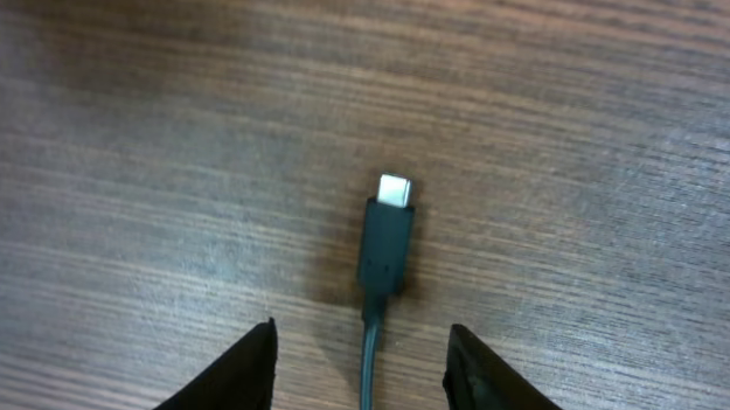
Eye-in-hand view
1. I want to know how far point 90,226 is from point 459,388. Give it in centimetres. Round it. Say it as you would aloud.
Eleven centimetres
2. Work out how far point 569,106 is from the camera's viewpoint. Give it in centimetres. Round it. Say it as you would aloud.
Nine centimetres
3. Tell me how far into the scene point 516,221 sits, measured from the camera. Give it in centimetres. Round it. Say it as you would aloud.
Ten centimetres
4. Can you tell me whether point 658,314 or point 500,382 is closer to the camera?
Point 500,382
